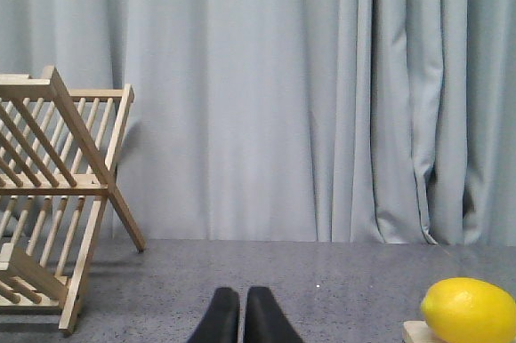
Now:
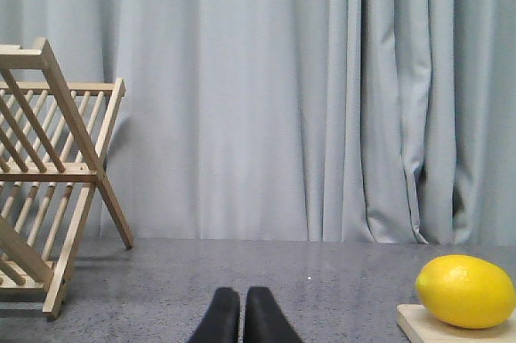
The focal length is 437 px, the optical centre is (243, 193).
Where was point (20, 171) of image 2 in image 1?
[33, 186]
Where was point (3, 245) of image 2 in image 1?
[19, 273]
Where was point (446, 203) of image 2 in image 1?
[456, 203]
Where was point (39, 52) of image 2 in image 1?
[48, 82]
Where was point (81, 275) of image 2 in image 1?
[95, 283]
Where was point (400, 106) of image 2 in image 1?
[411, 107]
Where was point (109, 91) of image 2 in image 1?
[118, 97]
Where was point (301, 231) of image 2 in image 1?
[310, 231]
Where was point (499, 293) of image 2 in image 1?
[504, 318]
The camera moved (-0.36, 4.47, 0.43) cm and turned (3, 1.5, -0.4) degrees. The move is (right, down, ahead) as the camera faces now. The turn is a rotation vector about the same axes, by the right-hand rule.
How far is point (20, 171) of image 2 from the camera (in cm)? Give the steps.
Match in image 1: (33, 186)
Lens distortion: small
Corrected for the turn = (33, 186) rotated by (-3, -1.5, 0.4) degrees = (19, 207)
Parallax in y = 207 - 171 = 36 px
Pixels from centre = 207 - 193 = 14 px
Depth = (focal length · move down - pixels from centre · move ahead) / parallax = (437 · 4.47 - 14 · 0.43) / 36 = (1953.39 - 6.02) / 36 = 1947.37 / 36 = 54.1 cm
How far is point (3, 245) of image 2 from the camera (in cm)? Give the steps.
Match in image 1: (19, 273)
Lens distortion: small
Corrected for the turn = (19, 273) rotated by (-3, -1.5, 0.4) degrees = (1, 297)
Parallax in y = 297 - 245 = 52 px
Pixels from centre = 297 - 193 = 104 px
Depth = (focal length · move down - pixels from centre · move ahead) / parallax = (437 · 4.47 - 104 · 0.43) / 52 = (1953.39 - 44.72) / 52 = 1908.67 / 52 = 36.7 cm
